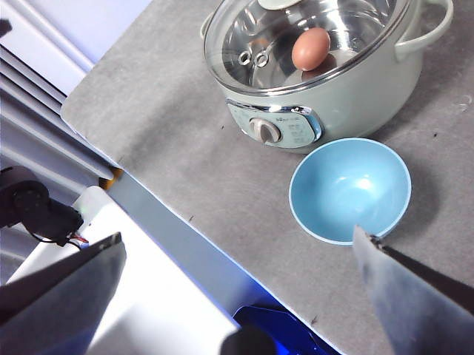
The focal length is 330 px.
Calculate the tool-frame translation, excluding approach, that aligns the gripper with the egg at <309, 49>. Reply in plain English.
Aligning the claw with the egg at <309, 49> in the end effector's frame takes 83 mm to the right and 69 mm up.
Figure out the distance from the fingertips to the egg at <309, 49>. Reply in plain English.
Something like 343 mm.
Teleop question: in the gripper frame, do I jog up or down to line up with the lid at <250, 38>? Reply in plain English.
In the gripper's own frame, pointing straight at the lid at <250, 38> requires the gripper to move up.
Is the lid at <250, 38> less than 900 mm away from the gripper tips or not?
Yes
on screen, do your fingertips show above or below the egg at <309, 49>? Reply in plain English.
The fingertips appear below the egg at <309, 49> in the camera image.
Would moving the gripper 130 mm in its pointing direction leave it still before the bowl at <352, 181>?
Yes
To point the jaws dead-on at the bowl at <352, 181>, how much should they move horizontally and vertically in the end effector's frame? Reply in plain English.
Go 128 mm to the right and 73 mm down.
